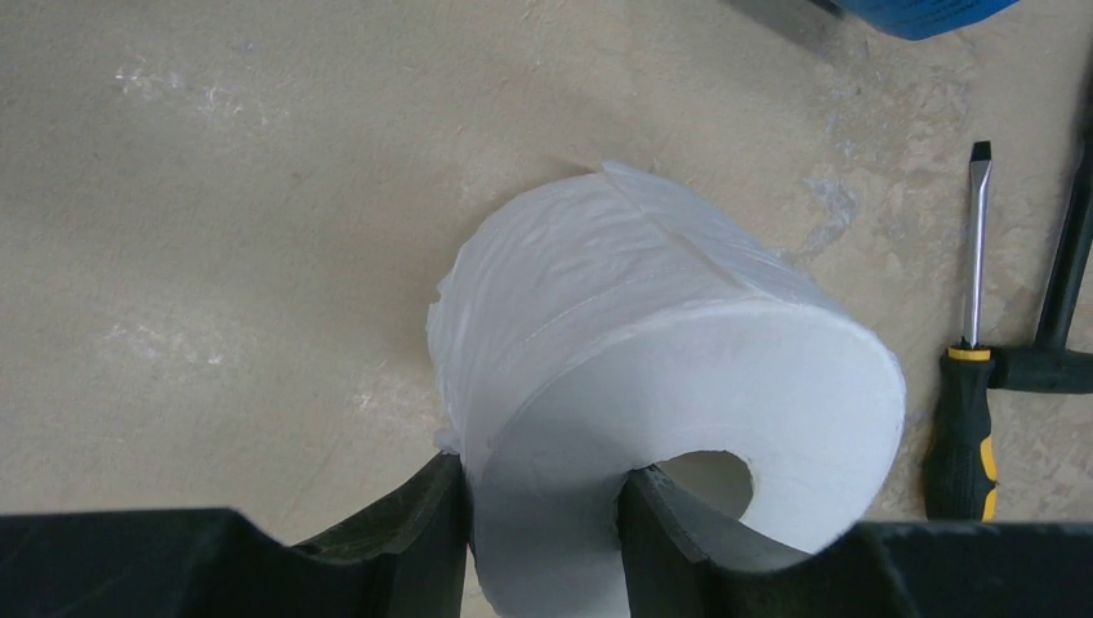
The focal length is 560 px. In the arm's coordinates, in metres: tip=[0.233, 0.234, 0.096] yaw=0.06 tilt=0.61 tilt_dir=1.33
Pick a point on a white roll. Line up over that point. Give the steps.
White roll: at (639, 346)
Where the gripper would land: (547, 453)
Error right in the image ~ 0.009 m
Error up in the image ~ 0.037 m
Image right, in the arm's axes = (cos(yaw), sin(yaw)) = (cos(0.06), sin(0.06)) = (0.998, 0.060)
Image up, in the arm's axes = (-sin(yaw), cos(yaw)) = (-0.060, 0.998)
Move = error right * image right + error up * image up = 0.009 * (0.998, 0.060) + 0.037 * (-0.060, 0.998) = (0.007, 0.037) m
Target = tip + move = (0.233, 0.234) + (0.007, 0.037) = (0.240, 0.271) m
Distance to move = sqrt(0.007**2 + 0.037**2) = 0.038 m
Lined up before moving (within 0.02 m)? 0.038 >= 0.02, so no
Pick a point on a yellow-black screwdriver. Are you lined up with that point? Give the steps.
Yellow-black screwdriver: at (958, 469)
Where the gripper would land: (547, 453)
Error right in the image ~ 0.220 m
Error up in the image ~ -0.056 m
Image right, in the arm's axes = (cos(yaw), sin(yaw)) = (cos(0.06), sin(0.06)) = (0.998, 0.060)
Image up, in the arm's axes = (-sin(yaw), cos(yaw)) = (-0.060, 0.998)
Move = error right * image right + error up * image up = 0.220 * (0.998, 0.060) + (-0.056) * (-0.060, 0.998) = (0.223, -0.043) m
Target = tip + move = (0.233, 0.234) + (0.223, -0.043) = (0.456, 0.191) m
Distance to move = sqrt(0.223**2 + (-0.043)**2) = 0.227 m
Lined up (within 0.02 m)? 0.227 >= 0.02, so no
